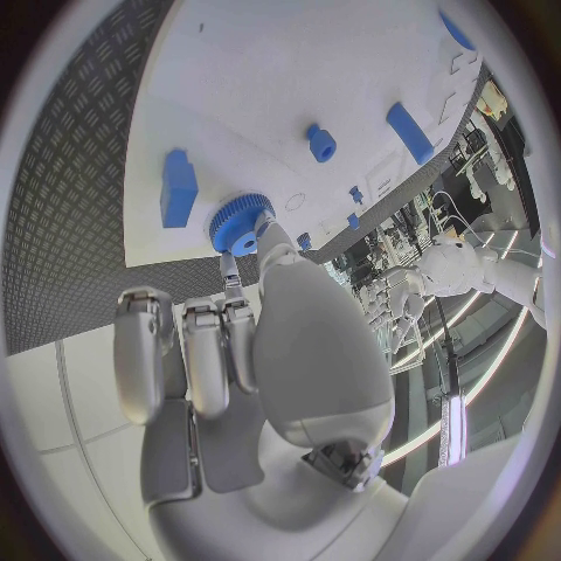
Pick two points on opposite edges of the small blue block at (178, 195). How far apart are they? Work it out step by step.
Actual size ≈ 3.1 cm
Edges: (175, 227), (183, 151)
Size in the image = √((183 − 175)² + (227 − 151)²) = 76 px
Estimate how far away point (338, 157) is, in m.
0.118
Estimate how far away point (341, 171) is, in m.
0.140
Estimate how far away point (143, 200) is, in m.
0.069
